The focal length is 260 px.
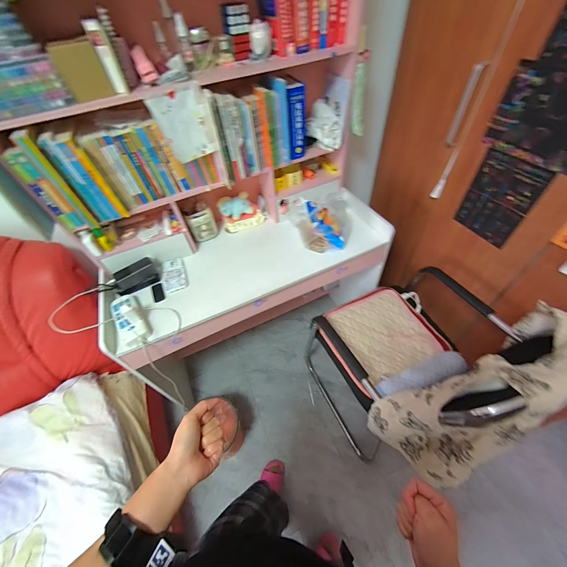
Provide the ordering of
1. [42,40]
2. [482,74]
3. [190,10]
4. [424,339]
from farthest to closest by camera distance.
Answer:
[424,339]
[482,74]
[190,10]
[42,40]

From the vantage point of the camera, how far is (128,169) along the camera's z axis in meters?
0.74

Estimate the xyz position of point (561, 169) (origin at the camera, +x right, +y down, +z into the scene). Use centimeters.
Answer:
(72.5, -29.8, 66.9)

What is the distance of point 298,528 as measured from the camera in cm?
99.3

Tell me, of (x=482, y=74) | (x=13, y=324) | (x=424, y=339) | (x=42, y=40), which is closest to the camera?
(x=42, y=40)

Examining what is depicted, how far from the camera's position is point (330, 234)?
91.0 cm

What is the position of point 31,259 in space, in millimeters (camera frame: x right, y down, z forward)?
(-810, -78, 826)

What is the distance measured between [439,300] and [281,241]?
832 mm

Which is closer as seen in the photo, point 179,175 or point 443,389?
point 443,389

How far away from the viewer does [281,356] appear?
1.48m

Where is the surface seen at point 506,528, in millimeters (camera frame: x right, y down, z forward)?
(842, 925, 969)

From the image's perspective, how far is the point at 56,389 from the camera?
92.9cm

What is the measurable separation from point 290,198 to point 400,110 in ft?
1.91

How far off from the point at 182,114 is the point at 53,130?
0.992ft

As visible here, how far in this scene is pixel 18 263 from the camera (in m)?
0.81

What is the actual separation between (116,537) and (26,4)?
0.90m

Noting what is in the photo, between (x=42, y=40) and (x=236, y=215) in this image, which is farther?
(x=236, y=215)

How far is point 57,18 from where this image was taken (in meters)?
0.53

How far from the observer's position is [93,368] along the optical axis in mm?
1009

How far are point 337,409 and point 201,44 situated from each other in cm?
147.5

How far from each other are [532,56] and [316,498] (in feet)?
5.19

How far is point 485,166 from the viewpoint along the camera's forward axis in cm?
83.7

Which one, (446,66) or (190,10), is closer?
(190,10)
